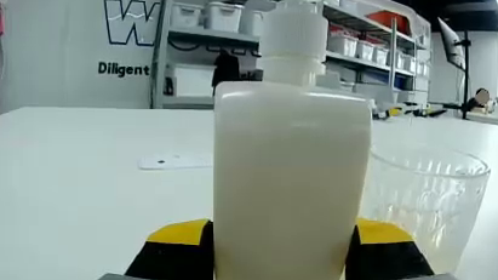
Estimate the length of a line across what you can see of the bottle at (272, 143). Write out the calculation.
Real span: about 5.3 cm
Edges: (214, 143), (368, 145)
Apparent span = sqrt((368 - 214)^2 + (145 - 143)^2) = 154 px
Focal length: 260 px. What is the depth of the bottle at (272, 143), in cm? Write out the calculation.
Depth = focal length * real span / apparent span = 260 * 5.3 / 154 = 8.9 cm
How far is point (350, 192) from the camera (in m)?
0.09
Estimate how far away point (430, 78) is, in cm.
437.6
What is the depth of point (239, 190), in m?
0.08
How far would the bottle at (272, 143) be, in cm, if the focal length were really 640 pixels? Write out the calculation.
Depth = focal length * real span / apparent span = 640 * 5.3 / 154 = 22.0 cm
